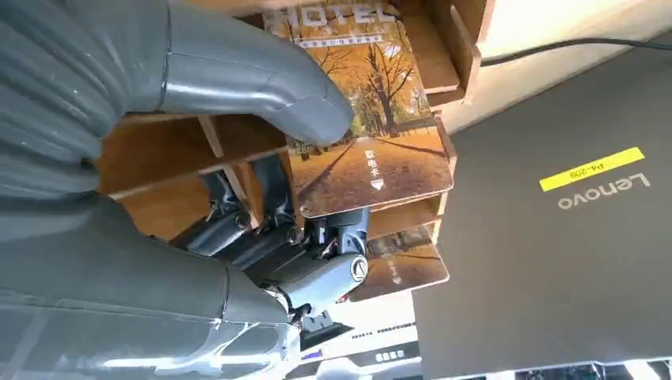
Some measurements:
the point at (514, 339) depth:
26.0 centimeters
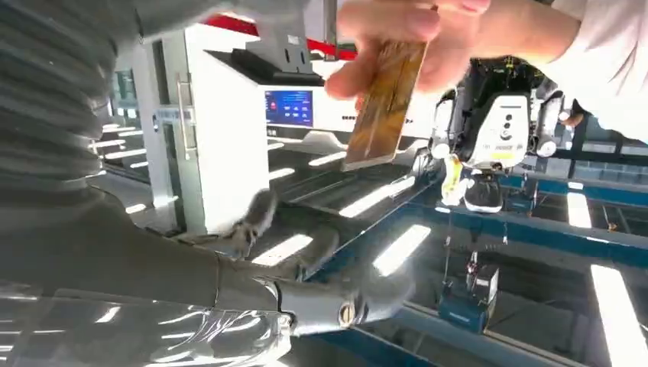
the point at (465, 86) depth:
153.2 centimeters
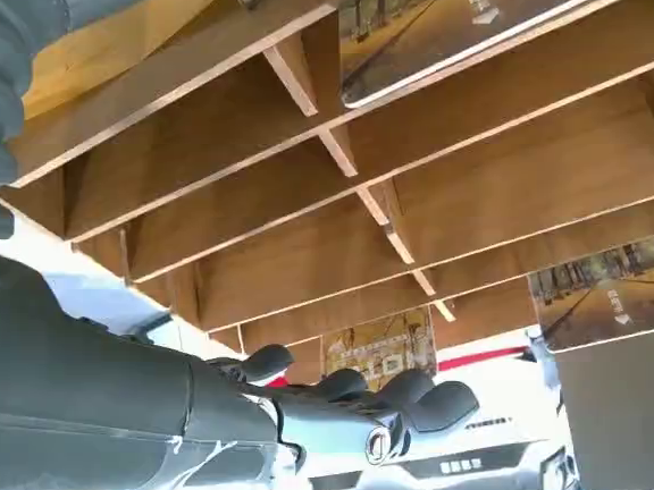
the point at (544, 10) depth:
7.2 centimeters
